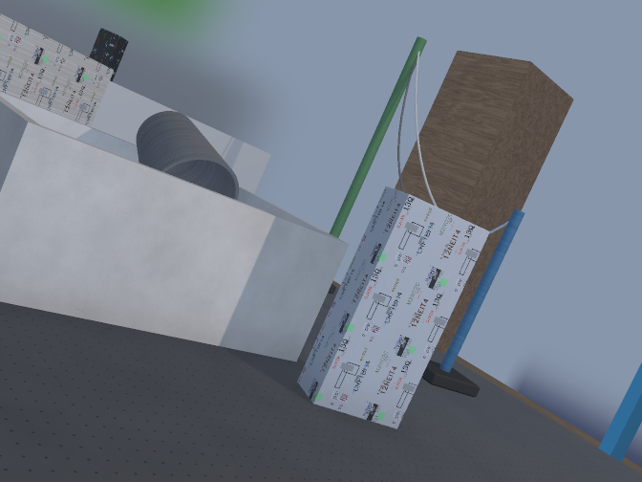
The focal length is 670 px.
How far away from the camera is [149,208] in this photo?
488mm

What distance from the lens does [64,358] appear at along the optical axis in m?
0.40

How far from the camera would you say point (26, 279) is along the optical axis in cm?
45.1

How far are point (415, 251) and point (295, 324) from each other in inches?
5.68

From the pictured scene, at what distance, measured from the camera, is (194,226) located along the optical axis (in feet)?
1.69

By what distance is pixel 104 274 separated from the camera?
0.48 metres

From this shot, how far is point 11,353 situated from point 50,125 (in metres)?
0.30

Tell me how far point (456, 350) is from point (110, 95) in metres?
0.80

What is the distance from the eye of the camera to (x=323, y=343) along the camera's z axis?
54.8 centimetres

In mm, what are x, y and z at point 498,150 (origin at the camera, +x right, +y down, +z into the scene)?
(651, -332, 2506)

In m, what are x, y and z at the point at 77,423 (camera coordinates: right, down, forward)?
(-0.122, 0.092, 0.334)

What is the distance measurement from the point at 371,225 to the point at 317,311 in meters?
0.11

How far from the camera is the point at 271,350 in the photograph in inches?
23.75

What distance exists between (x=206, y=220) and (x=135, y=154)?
0.19m

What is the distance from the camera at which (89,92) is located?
783 millimetres

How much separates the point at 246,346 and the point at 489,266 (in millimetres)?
355

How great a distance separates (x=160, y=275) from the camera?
511mm

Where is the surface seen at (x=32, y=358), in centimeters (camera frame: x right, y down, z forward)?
(-16.7, 6.8, 38.4)
